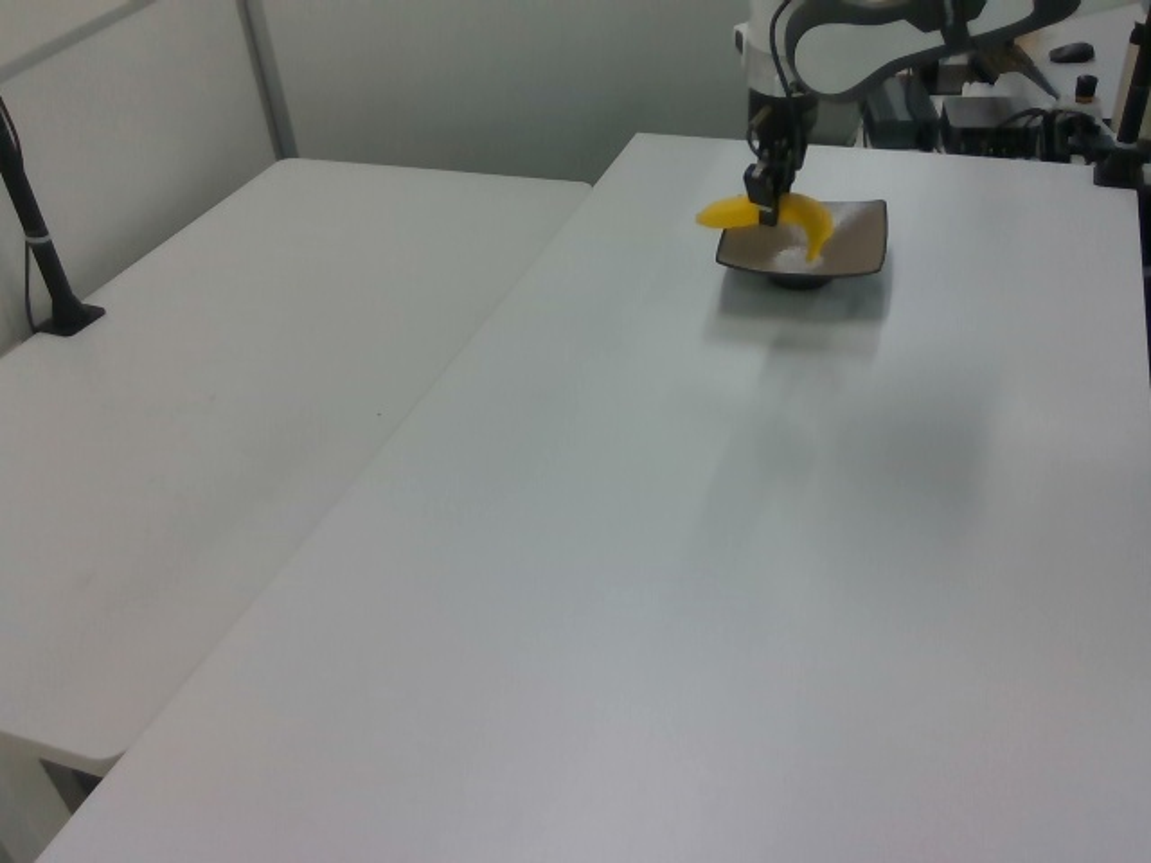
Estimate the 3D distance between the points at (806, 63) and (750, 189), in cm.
24.0
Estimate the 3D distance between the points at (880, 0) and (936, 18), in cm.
5.8
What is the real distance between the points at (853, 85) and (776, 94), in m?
0.156
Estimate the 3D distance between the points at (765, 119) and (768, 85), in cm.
4.7
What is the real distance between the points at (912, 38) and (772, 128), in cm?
24.6
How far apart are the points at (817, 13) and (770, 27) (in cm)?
12.1
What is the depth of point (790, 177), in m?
1.287
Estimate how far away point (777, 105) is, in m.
1.167
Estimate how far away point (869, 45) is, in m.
0.976
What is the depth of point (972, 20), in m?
0.929
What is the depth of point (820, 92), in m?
1.026
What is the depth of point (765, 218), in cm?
129.6
